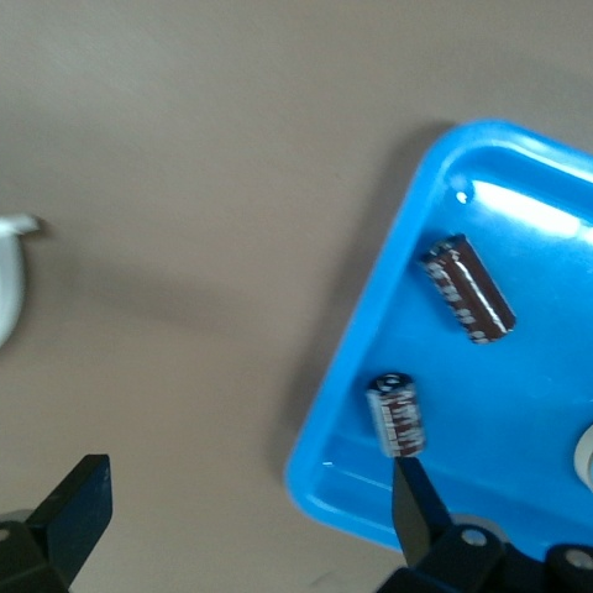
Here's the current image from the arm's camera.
which direction does the short brown cylindrical capacitor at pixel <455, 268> need to be dragged to reach the tray at pixel <570, 231>, right or left?
Answer:
right
Up or down: which image direction moves the gripper toward the tray at pixel <570, 231>?
Answer:
up
